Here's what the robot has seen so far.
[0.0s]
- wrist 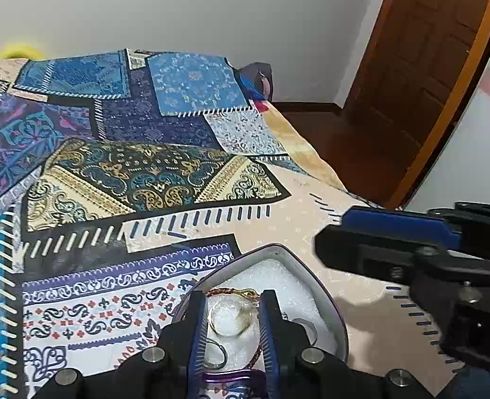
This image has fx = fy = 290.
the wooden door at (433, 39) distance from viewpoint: 1.296 m
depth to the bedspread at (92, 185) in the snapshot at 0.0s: 0.220 m
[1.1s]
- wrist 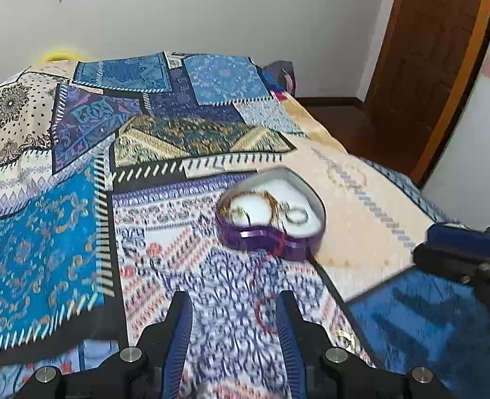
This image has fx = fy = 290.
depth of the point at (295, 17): 1.464 m
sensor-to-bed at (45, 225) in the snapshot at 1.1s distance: 0.267 m
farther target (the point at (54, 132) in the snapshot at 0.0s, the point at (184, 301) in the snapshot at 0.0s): the point at (54, 132) in the snapshot at 0.0s
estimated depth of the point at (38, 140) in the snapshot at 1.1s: 0.411 m
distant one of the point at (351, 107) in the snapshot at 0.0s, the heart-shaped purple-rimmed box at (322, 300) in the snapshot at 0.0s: the point at (351, 107) in the snapshot at 0.0s
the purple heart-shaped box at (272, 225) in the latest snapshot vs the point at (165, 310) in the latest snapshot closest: the point at (165, 310) in the latest snapshot
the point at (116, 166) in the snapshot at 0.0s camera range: 0.244 m
